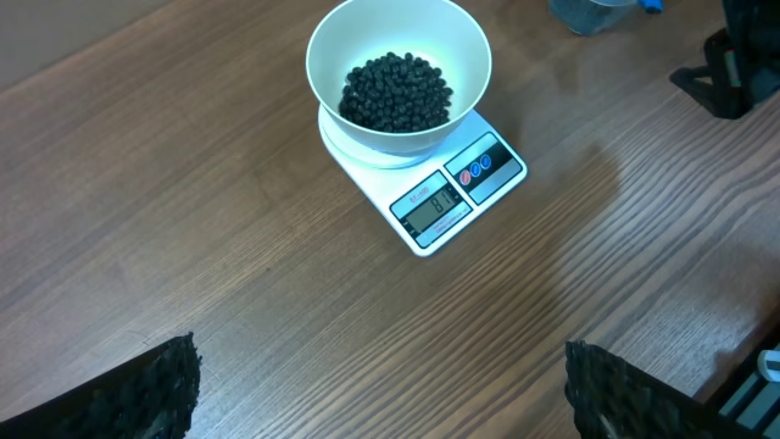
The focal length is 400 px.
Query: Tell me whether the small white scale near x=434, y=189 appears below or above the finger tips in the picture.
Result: The small white scale near x=434, y=189 appears above the finger tips in the picture.
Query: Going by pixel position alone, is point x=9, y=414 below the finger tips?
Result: Yes.
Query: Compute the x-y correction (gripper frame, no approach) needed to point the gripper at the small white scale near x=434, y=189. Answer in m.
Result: You'd move 0.044 m to the right and 0.075 m down.
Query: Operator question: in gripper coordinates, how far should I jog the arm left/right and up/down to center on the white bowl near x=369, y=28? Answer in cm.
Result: In the gripper's frame, pointing the fingers straight at the white bowl near x=369, y=28 calls for a shift of 2.1 cm to the left and 7.1 cm up.
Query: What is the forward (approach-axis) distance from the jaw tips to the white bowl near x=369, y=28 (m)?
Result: That'd be 0.375 m.
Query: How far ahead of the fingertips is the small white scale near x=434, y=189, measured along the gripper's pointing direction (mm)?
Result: Still 300 mm.
